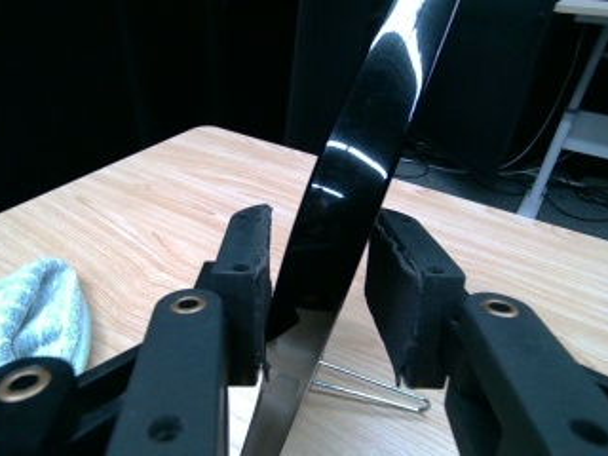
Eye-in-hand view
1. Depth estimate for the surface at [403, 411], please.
9.7 in
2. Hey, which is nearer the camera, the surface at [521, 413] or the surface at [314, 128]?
the surface at [521, 413]
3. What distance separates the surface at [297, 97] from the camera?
52.3 in
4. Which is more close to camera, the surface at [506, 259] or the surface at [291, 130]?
the surface at [506, 259]
